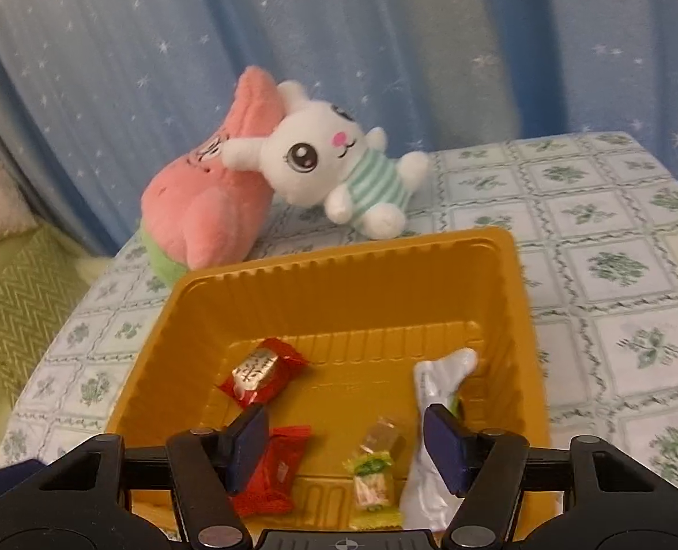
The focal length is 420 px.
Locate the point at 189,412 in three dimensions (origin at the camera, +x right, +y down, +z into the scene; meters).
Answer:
(-0.119, 0.107, 0.315)

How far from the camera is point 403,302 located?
0.317 metres

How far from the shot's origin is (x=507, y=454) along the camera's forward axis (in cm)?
7.9

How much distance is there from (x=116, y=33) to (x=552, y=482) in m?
0.972

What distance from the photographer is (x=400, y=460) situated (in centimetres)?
24.4

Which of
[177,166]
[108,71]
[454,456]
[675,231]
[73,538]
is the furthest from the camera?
[108,71]

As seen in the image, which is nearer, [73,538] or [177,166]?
[73,538]

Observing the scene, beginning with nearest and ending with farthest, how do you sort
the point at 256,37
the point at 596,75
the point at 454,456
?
the point at 454,456, the point at 596,75, the point at 256,37

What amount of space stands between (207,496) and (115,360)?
0.423 meters

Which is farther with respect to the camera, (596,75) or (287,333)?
(596,75)

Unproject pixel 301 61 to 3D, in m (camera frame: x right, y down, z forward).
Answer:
(-0.061, -0.350, 0.644)

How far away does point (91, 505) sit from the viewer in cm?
5.5

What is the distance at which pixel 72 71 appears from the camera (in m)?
0.831

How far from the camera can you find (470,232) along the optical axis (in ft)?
0.942

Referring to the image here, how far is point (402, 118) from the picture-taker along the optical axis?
66.4 cm

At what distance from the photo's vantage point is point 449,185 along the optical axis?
0.488m

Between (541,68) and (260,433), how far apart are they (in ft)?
2.065

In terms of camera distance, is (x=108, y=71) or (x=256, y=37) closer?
(x=256, y=37)

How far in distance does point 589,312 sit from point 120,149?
3.461 ft

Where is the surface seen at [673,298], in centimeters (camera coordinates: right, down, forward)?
(26.2, 1.3, 26.4)

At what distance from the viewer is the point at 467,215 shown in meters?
0.429

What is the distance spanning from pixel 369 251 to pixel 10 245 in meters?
1.252

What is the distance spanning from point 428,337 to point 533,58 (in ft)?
1.544
